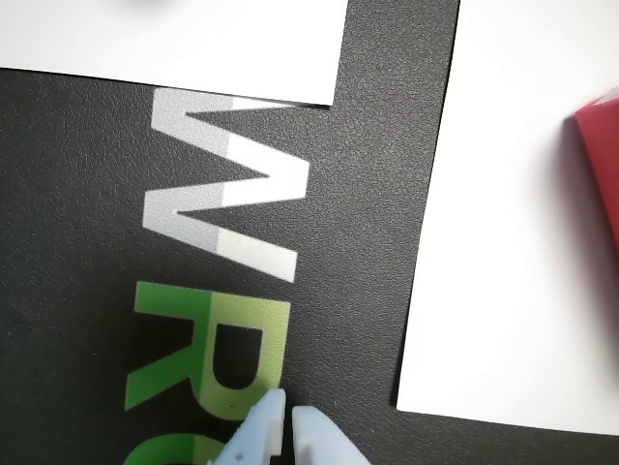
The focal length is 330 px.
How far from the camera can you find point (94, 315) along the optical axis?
0.329 feet

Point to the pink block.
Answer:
(602, 165)

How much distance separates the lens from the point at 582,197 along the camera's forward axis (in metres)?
0.10

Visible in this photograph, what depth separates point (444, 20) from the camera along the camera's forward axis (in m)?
0.09

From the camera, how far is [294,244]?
9.7 cm

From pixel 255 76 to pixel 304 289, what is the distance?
0.201 feet

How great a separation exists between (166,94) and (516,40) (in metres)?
0.10

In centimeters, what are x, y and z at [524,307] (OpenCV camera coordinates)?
(7.1, 1.6, 9.9)

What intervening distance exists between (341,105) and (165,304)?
0.250 feet

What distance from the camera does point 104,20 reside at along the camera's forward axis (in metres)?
0.09

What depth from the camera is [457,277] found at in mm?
98

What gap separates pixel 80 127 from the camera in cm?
9.5

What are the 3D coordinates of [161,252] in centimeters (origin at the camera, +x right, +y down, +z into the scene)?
(-3.6, -0.1, 9.8)

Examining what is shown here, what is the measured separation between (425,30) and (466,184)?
0.04 metres

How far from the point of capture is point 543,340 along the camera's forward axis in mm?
99
